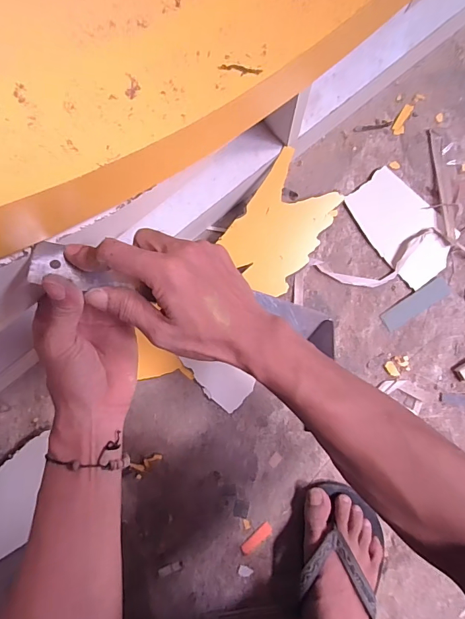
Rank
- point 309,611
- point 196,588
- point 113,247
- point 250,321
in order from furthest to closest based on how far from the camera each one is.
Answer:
point 196,588
point 309,611
point 250,321
point 113,247

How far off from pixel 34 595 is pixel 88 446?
0.334ft

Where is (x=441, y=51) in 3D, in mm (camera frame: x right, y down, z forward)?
(315, -388, 587)

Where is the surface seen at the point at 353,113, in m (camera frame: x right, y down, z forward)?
(0.182, -0.297, 0.589)

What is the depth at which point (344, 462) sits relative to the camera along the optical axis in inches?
12.10

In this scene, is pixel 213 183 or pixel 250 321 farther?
pixel 213 183

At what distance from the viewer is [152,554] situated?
539 millimetres

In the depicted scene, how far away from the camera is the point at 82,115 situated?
26.4 cm

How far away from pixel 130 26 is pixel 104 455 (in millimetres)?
330

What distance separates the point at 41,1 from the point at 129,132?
0.406 ft

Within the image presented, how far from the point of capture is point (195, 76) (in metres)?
0.291

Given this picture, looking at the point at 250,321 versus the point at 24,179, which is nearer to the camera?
the point at 24,179

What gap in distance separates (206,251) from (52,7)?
8.21 inches

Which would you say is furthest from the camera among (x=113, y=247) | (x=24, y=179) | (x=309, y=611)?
(x=309, y=611)

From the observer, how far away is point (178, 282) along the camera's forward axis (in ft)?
0.891

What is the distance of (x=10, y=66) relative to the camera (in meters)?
0.262

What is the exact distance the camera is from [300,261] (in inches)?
21.81

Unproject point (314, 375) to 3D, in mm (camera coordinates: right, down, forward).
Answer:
(63, 51, 300)

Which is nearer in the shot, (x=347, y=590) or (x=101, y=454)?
(x=101, y=454)

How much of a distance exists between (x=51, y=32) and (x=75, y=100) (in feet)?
0.196

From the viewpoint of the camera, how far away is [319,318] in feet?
1.388

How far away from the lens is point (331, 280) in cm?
57.3

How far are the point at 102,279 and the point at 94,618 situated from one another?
0.245 metres
